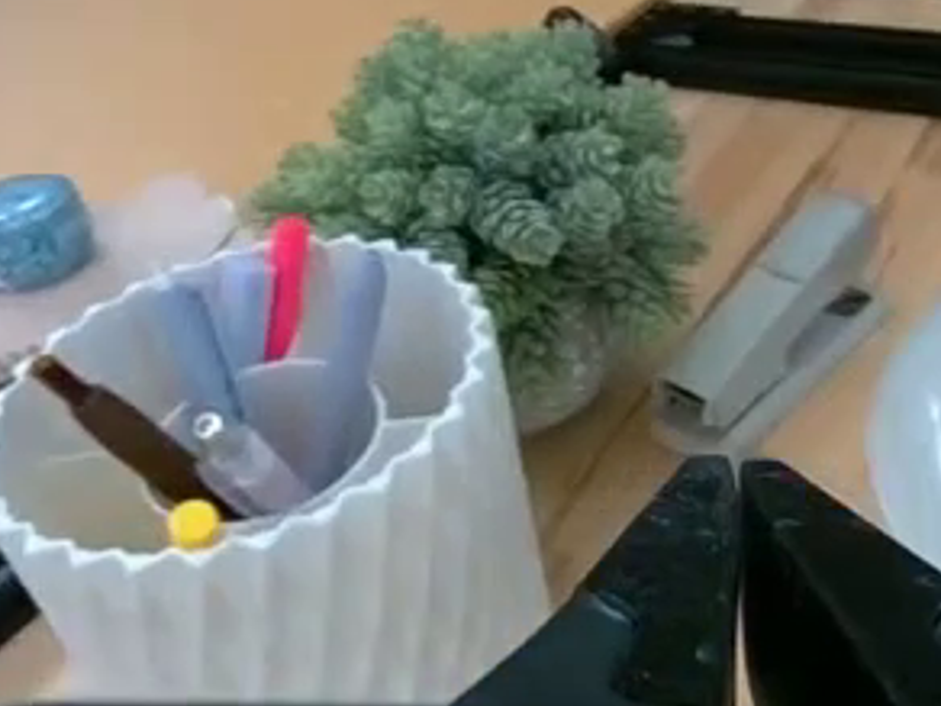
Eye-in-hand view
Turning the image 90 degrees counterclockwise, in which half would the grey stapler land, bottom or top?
Top
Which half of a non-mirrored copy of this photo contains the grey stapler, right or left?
Right
